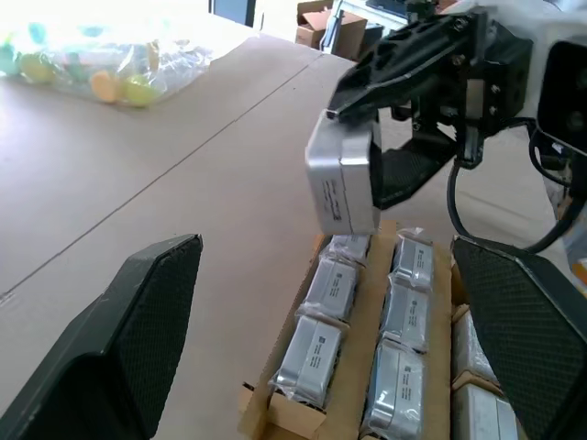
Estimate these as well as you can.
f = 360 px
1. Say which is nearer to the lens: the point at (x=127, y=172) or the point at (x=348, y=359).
The point at (x=348, y=359).
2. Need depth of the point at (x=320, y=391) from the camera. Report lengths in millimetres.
165 mm.
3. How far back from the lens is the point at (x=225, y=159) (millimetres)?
361 mm.
